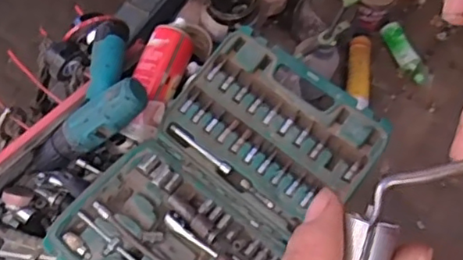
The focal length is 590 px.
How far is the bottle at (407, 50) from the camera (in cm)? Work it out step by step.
Edges: (386, 23), (422, 84)
True size ~ 21.6 cm
Size in pixels = sqrt((422 - 386)**2 + (84 - 23)**2) = 71 px
Distance from the camera = focal length * true size / size in pixels = 590 * 21.6 / 71 = 179.5 cm
